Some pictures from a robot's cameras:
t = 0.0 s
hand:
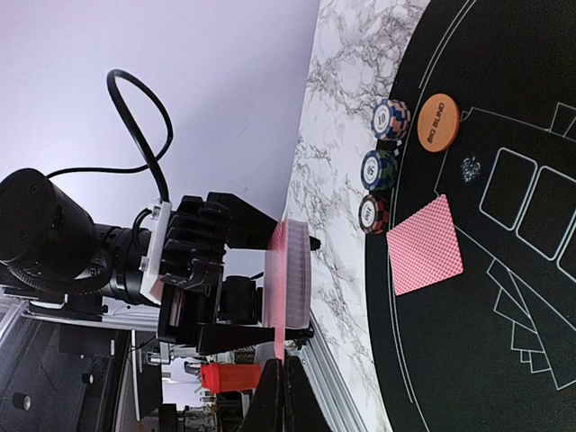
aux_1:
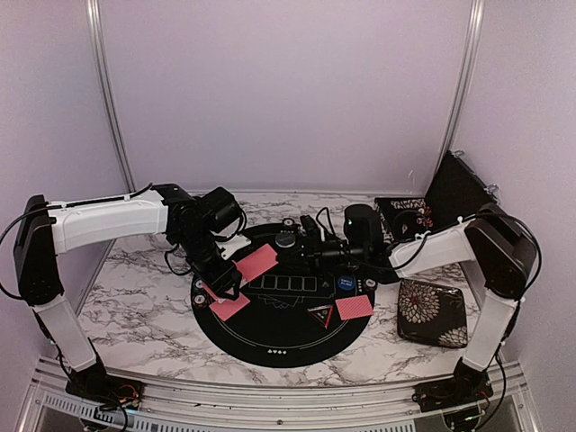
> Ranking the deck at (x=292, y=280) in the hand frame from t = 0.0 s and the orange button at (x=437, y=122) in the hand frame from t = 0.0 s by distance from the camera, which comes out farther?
the orange button
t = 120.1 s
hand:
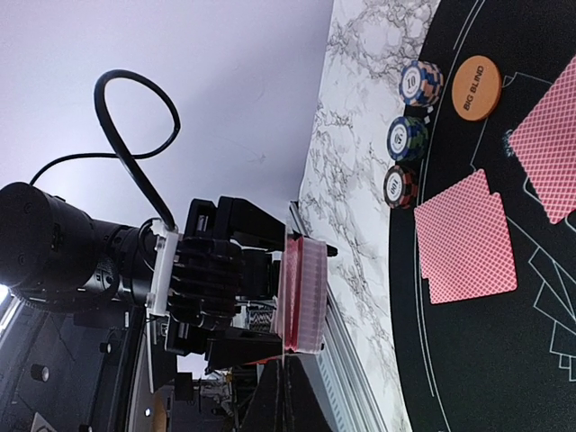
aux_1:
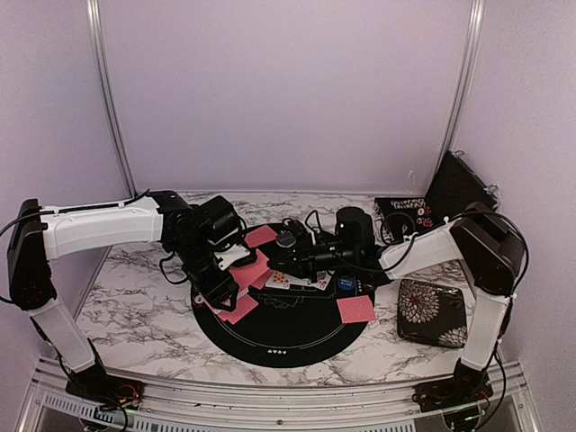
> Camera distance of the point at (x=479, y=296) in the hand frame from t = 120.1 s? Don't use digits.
eighteen centimetres
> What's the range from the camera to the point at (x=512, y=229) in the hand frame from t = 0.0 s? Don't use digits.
fifteen centimetres
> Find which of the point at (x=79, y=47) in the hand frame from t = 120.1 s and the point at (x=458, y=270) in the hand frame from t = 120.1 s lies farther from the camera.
the point at (x=79, y=47) in the hand frame from t = 120.1 s
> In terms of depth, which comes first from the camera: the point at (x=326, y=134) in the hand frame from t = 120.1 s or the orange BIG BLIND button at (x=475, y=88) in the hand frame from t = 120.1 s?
the orange BIG BLIND button at (x=475, y=88) in the hand frame from t = 120.1 s
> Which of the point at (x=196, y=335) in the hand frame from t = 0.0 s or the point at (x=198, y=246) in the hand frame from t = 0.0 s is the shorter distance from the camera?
the point at (x=198, y=246) in the hand frame from t = 0.0 s
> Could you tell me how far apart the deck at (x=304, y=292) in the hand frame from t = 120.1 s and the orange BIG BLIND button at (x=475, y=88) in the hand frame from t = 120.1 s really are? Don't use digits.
eighteen centimetres
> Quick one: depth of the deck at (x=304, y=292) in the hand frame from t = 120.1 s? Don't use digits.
sixteen centimetres
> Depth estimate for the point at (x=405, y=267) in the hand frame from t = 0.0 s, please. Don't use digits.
twenty-six centimetres
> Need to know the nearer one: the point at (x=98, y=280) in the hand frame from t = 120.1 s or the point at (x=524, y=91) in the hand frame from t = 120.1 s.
the point at (x=524, y=91) in the hand frame from t = 120.1 s
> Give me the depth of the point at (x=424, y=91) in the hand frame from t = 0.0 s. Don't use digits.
twenty-four centimetres
